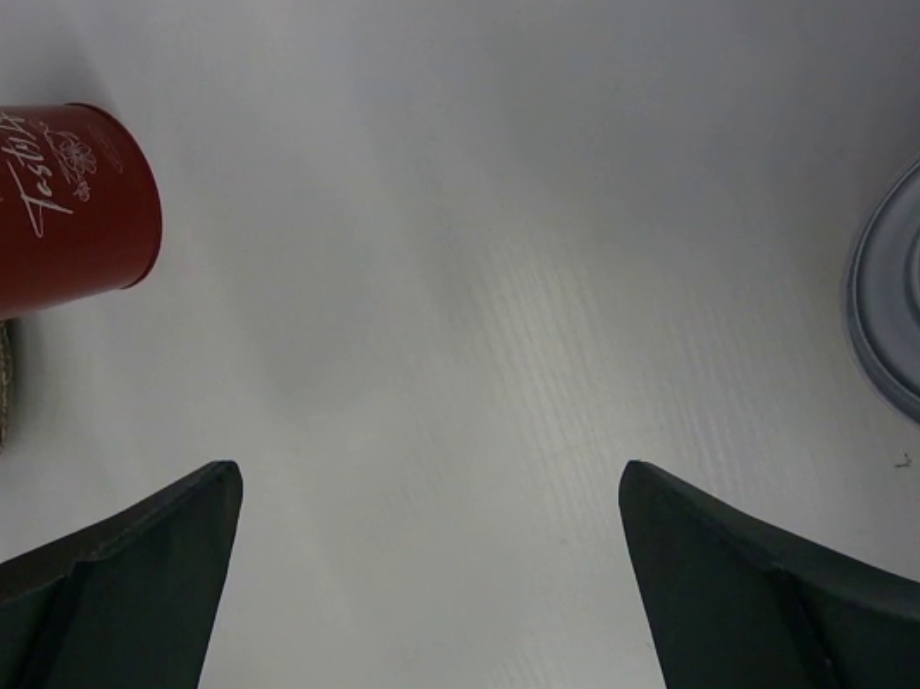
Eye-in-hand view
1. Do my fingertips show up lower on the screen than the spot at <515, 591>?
No.
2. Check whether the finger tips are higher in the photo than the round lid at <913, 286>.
No.
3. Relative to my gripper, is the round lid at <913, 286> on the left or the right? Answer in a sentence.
To reach the round lid at <913, 286>, the hand has to go right.
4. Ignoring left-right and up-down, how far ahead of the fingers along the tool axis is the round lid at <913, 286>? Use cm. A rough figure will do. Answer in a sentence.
Depth-wise, along the approach, the round lid at <913, 286> lies in front of the fingers by 5 cm.
